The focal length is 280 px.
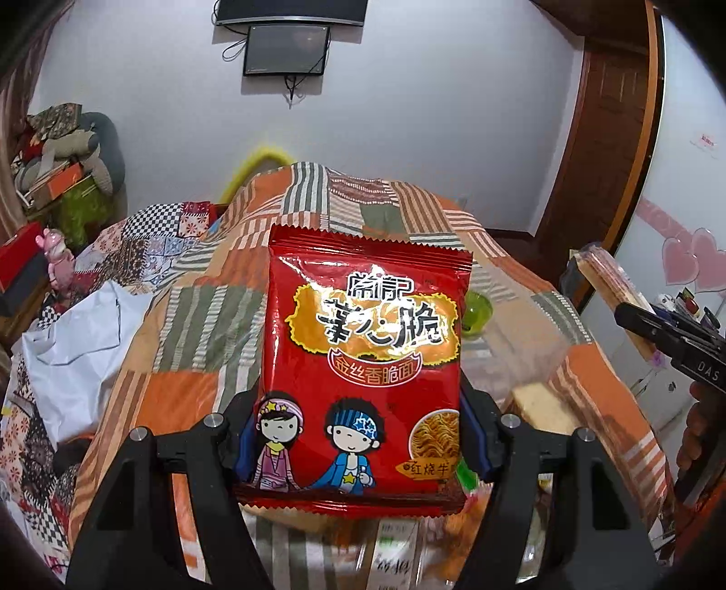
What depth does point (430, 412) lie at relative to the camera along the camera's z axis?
0.086 meters

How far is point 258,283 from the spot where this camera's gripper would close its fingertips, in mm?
268

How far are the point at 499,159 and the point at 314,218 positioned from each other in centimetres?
173.8

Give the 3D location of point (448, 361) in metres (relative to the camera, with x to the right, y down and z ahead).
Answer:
(0.031, 0.025, 0.096)

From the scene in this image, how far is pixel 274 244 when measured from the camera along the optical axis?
111 millimetres

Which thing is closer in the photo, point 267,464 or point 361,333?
point 267,464

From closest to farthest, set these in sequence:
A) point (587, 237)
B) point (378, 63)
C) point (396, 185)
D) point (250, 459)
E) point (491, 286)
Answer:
1. point (250, 459)
2. point (491, 286)
3. point (396, 185)
4. point (378, 63)
5. point (587, 237)

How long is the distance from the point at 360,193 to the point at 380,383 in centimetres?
68.0

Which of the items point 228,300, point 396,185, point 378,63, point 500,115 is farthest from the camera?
point 500,115

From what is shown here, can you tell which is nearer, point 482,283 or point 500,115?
point 482,283

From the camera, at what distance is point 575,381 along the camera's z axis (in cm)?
27.2

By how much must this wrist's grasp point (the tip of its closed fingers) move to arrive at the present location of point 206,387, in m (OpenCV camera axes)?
(-0.155, 0.058, 0.103)

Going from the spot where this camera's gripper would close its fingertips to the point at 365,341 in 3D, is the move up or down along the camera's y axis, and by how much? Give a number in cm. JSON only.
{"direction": "up", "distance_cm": 1.8}

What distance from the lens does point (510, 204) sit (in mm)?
1946

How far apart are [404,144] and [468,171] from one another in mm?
513

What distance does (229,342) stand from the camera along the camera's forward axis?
0.271 meters

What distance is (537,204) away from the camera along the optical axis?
1999mm

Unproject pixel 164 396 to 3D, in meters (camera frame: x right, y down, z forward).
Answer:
(-0.211, 0.109, 0.225)

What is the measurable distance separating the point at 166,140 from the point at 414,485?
167.5 cm

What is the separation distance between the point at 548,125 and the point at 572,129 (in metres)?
0.224

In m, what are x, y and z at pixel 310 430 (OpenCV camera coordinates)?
(-0.016, 0.041, 0.076)

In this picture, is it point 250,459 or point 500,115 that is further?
point 500,115

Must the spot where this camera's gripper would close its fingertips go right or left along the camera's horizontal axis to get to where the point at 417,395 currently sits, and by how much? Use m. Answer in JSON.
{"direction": "right", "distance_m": 0.019}

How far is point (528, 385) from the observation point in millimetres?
231

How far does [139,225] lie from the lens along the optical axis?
70.1 centimetres

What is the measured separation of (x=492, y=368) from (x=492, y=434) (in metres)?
0.249

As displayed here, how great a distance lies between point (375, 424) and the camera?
81 millimetres
